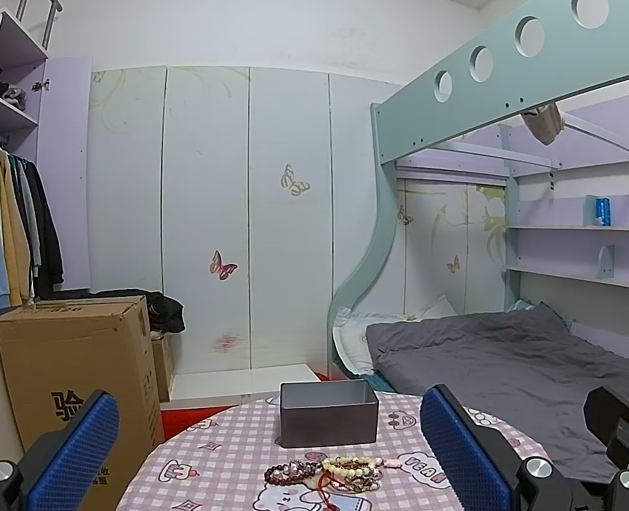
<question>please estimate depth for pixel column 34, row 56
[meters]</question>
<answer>1.205 meters</answer>
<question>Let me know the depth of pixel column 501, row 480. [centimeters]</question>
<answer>6.6 centimeters</answer>
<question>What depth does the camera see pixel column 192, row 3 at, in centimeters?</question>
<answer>158.5 centimeters</answer>
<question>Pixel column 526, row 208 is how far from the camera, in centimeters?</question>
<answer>195.8 centimeters</answer>
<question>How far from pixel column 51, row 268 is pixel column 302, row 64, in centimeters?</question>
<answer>150.5 centimeters</answer>
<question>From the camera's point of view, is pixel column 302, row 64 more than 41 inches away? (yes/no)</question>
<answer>Yes</answer>
